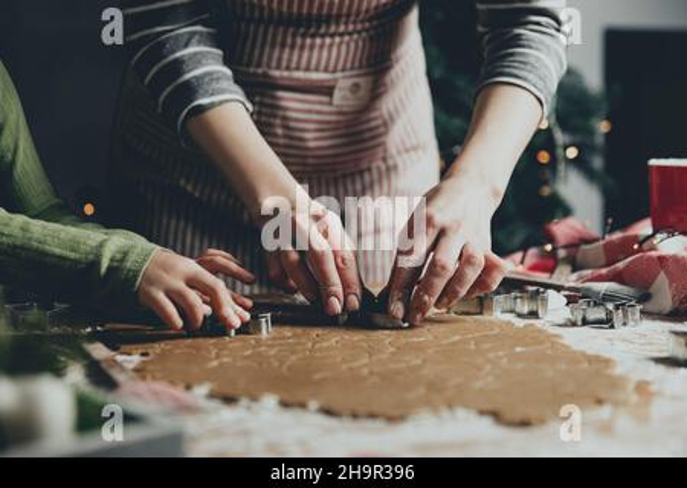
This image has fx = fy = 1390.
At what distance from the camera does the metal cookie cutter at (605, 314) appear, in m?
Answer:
1.228 m
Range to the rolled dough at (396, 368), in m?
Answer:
1.070 m
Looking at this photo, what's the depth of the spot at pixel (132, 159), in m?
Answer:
1.570 m
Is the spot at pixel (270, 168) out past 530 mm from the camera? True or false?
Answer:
true
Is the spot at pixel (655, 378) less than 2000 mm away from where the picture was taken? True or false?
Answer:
true
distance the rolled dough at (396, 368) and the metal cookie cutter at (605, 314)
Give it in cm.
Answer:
25.0 cm
